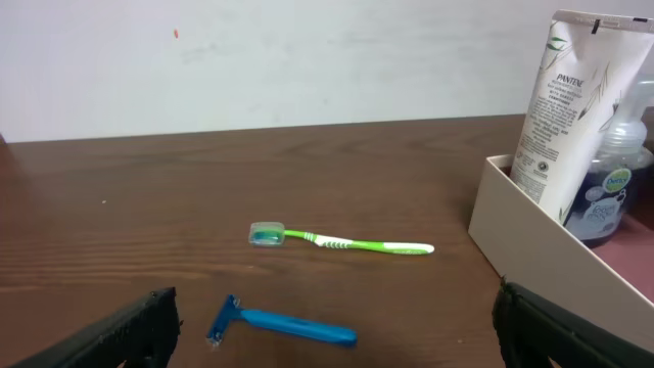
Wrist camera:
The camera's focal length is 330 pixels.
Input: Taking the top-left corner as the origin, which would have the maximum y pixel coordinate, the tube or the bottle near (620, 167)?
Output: The bottle
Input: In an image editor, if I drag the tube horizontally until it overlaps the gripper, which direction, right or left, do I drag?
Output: Left
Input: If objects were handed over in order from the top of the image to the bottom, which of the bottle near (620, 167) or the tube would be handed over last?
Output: The bottle
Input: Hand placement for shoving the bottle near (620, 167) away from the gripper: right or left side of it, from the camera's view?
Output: Left
